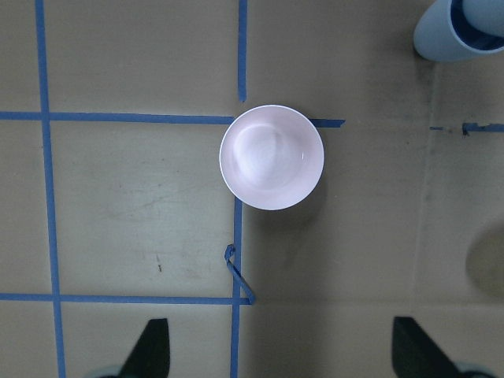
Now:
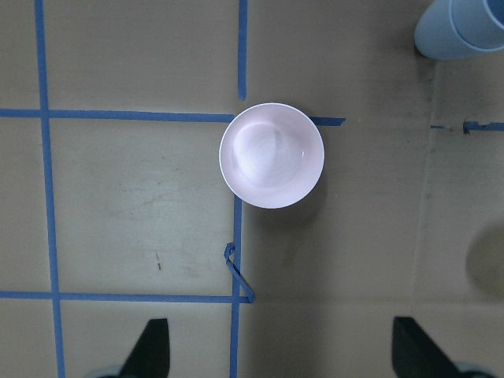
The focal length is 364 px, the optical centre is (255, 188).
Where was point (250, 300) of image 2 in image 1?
[251, 301]
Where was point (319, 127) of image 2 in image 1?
[318, 128]
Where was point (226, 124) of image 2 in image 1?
[226, 125]
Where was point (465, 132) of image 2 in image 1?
[465, 134]
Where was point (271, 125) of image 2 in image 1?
[271, 127]
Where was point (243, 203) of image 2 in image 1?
[243, 205]
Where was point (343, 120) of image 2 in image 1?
[343, 121]
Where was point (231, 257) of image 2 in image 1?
[231, 258]
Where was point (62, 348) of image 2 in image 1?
[63, 350]
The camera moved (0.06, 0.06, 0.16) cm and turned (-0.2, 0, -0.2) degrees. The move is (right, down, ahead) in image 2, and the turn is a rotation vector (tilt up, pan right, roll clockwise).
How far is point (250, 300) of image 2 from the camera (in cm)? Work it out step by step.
In image 1: (251, 301)
Lens distortion: small
Without the rotation = (251, 301) rotated by (0.2, 0, 0.2) degrees = (251, 300)
Parallax in x = 251 - 250 = 1 px, too small to triangulate
Depth by eye ≈ 49.3 cm
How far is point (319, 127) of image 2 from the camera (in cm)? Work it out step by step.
In image 1: (318, 128)
Lens distortion: small
Without the rotation = (318, 128) rotated by (0.2, 0, 0.2) degrees = (318, 127)
Parallax in x = 318 - 319 = -1 px, too small to triangulate
Depth by eye ≈ 45.3 cm
